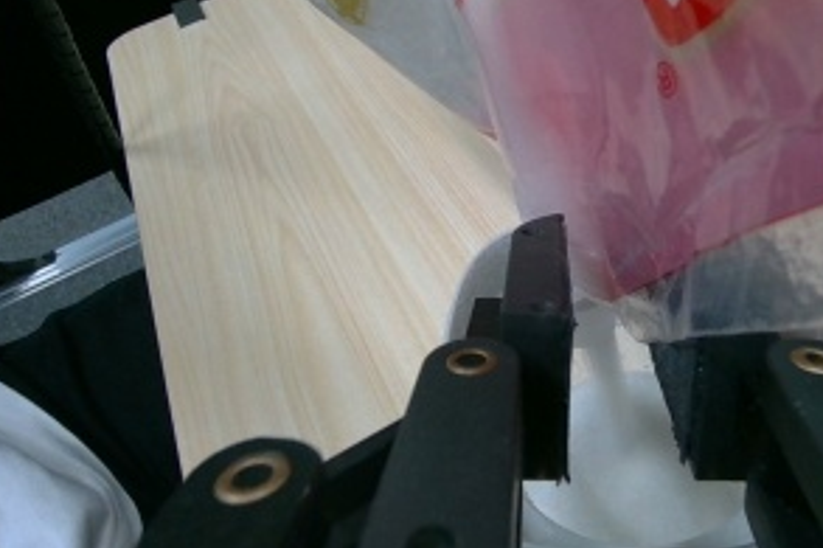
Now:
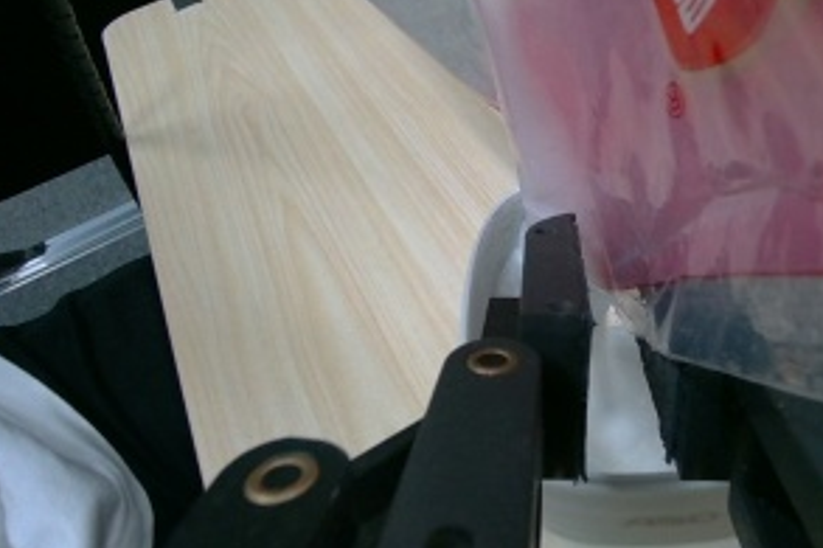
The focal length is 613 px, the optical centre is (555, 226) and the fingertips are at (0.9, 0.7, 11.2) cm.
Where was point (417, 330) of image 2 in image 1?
[409, 360]
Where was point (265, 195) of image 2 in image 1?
[261, 217]
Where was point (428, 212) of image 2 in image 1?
[423, 236]
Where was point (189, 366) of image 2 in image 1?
[180, 391]
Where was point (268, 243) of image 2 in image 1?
[262, 265]
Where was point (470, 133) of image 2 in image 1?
[467, 156]
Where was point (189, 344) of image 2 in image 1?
[180, 368]
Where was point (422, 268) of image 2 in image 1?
[416, 294]
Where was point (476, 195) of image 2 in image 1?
[472, 219]
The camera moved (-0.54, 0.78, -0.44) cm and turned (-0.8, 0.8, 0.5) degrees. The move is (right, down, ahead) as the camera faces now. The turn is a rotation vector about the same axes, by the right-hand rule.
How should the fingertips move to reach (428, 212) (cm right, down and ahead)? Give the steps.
Same point in image 1: (423, 236)
Lens distortion: small
Without the rotation = (423, 236) rotated by (0.8, -0.8, -0.5) degrees = (414, 229)
Shift in y = 229 - 212 = 17 px
Pixels from centre = 229 - 226 = 3 px
Depth = (focal length * move down - pixels from centre * move ahead) / shift = (613 * 0.78 - 3 * (-0.44)) / 17 = (478.14 - (-1.32)) / 17 = 479.46 / 17 = 28.2 cm
Right of the camera = (x - centre x) * depth / focal length = (428 - 555) * 28.2 / 613 = -5.8 cm
Down from the camera = (y - centre y) * depth / focal length = (212 - 226) * 28.2 / 613 = -0.6 cm
Offset = (right, down, depth) - fingertips = (-5.8, -0.6, 28.2) - (0.9, 0.7, 11.2) = (-6.7, -1.3, 17.0) cm
Is that point where the fingertips would close? no
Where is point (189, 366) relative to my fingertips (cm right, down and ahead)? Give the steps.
Same point in image 1: (180, 391)
Lens distortion: small
Without the rotation = (180, 391) rotated by (0.8, -0.8, -0.5) degrees = (171, 387)
Shift in y = 387 - 366 = 21 px
Pixels from centre = 387 - 226 = 161 px
Depth = (focal length * move down - pixels from centre * move ahead) / shift = (613 * 0.78 - 161 * (-0.44)) / 21 = (478.14 - (-70.84)) / 21 = 548.98 / 21 = 26.1 cm
Right of the camera = (x - centre x) * depth / focal length = (189 - 555) * 26.1 / 613 = -15.6 cm
Down from the camera = (y - centre y) * depth / focal length = (366 - 226) * 26.1 / 613 = 6.0 cm
Offset = (right, down, depth) - fingertips = (-15.6, 6.0, 26.1) - (0.9, 0.7, 11.2) = (-16.5, 5.3, 14.9) cm
Is that point where the fingertips would close? no
